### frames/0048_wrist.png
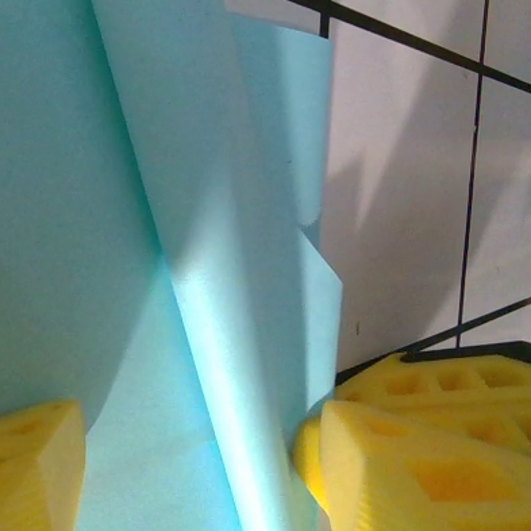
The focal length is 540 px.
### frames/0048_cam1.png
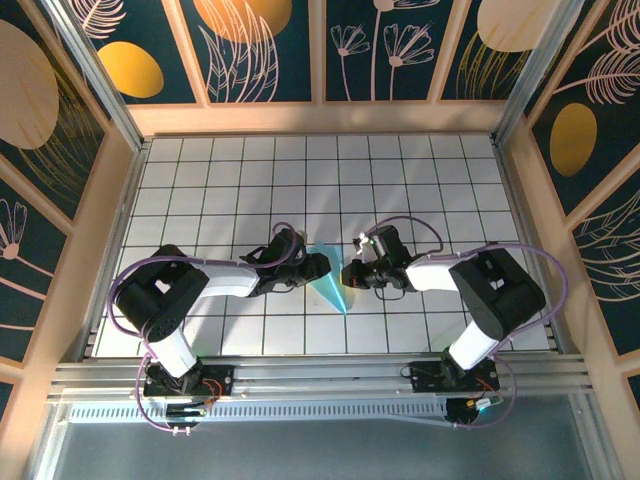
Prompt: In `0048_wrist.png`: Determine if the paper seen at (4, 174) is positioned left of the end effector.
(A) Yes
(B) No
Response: (A) Yes

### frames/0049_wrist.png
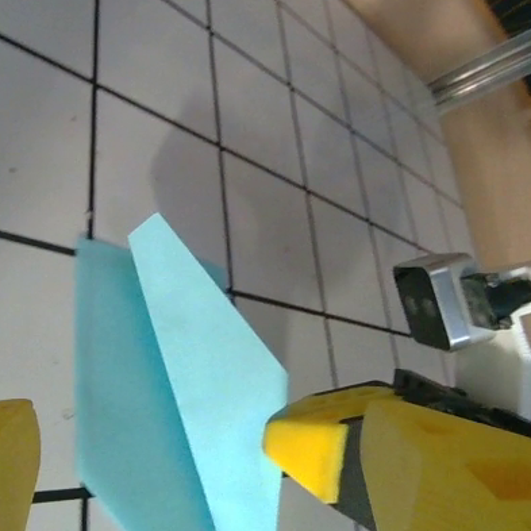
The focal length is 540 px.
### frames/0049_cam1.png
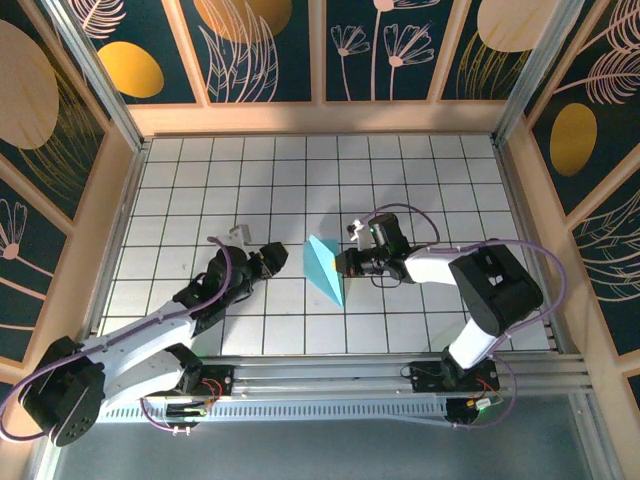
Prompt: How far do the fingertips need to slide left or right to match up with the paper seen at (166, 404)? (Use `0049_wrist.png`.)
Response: 0.5 inches left

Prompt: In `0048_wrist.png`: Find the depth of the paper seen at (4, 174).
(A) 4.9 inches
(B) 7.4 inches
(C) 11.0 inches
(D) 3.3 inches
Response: (D) 3.3 inches

